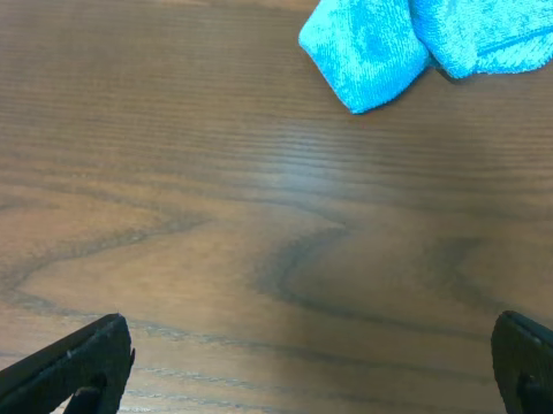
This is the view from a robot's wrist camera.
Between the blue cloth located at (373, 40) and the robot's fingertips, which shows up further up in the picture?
the blue cloth located at (373, 40)
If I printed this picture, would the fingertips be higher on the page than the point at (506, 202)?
no
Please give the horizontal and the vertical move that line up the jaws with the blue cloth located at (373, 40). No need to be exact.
right by 43 mm, then up by 68 mm
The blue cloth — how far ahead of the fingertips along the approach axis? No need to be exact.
190 mm
